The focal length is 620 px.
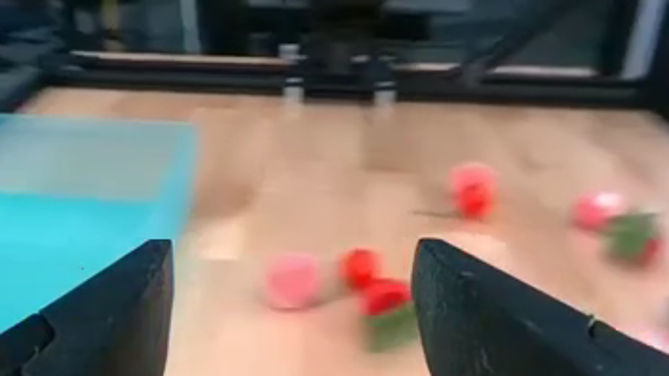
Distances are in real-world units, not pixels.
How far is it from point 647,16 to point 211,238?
55.6 cm

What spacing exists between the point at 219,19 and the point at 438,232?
70.6cm

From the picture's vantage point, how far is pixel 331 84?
0.741m

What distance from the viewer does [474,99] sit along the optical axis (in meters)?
0.748

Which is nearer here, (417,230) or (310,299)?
(310,299)

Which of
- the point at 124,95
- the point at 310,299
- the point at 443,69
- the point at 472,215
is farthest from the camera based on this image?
the point at 443,69

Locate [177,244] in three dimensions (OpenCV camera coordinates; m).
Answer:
(-0.112, 0.040, 0.429)

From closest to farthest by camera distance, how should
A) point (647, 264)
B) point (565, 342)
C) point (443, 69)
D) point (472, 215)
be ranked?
point (565, 342) → point (647, 264) → point (472, 215) → point (443, 69)

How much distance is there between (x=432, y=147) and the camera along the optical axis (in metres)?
0.620

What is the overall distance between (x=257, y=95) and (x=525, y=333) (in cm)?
68.0

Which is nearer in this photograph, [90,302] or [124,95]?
[90,302]

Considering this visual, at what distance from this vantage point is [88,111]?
2.175ft

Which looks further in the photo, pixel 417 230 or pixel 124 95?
pixel 124 95

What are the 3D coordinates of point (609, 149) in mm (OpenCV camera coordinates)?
(263, -39, 643)

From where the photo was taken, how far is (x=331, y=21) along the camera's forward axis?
715mm

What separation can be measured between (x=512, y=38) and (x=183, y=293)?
1.668ft

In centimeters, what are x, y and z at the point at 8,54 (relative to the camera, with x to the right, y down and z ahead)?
(-167.9, -69.0, 293.2)

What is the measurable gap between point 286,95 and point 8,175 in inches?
13.91

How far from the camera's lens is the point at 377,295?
0.353 metres

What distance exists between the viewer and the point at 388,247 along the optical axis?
44.9 centimetres

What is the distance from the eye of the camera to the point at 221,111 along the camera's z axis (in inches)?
26.75

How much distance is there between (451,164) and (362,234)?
6.26 inches

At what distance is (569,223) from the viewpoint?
19.74 inches
